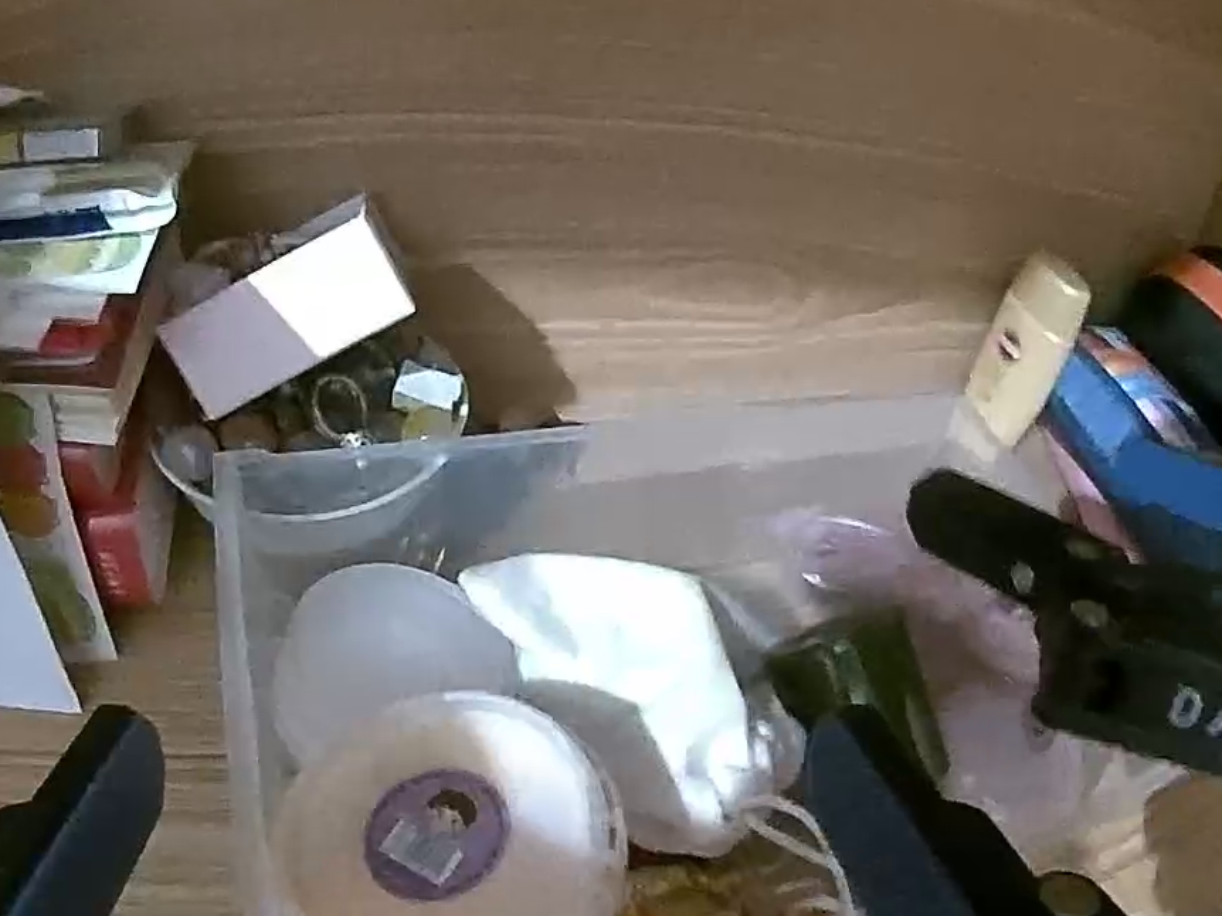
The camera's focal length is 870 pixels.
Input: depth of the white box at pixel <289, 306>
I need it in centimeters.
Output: About 24.4 cm from the camera.
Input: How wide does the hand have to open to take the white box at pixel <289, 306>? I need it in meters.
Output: It's about 0.033 m across.
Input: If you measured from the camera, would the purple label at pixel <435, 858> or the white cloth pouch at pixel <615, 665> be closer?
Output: The purple label is in front.
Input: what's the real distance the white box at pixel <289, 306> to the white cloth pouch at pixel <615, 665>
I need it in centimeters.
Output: It's about 13.5 cm.
